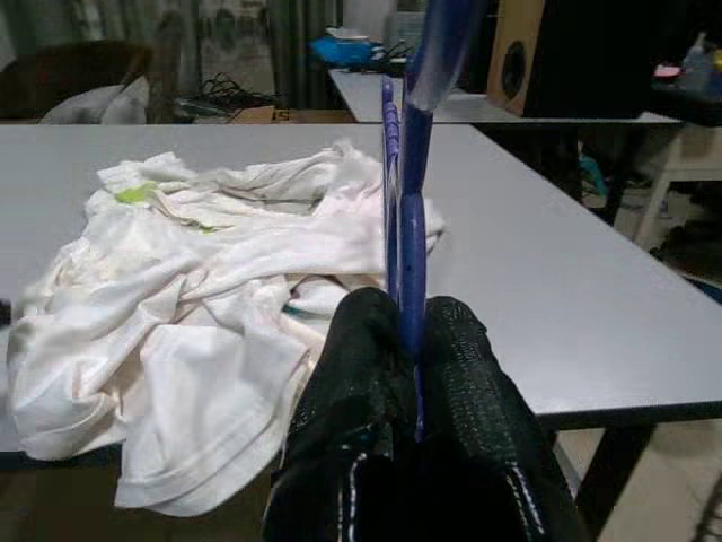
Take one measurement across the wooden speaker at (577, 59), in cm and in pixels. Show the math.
Real span: about 32.4 cm
Edges: (492, 59), (654, 59)
Span in pixels = 654 - 492 = 162 px
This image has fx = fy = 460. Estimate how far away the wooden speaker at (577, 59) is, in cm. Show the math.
Distance = focal length * real span / span in pixels = 460 * 32.4 / 162 = 92.0 cm
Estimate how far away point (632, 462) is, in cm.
37.5
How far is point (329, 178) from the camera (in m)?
0.49
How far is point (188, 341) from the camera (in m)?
0.26
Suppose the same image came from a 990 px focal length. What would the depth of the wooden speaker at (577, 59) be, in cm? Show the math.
Distance = focal length * real span / span in pixels = 990 * 32.4 / 162 = 198.0 cm
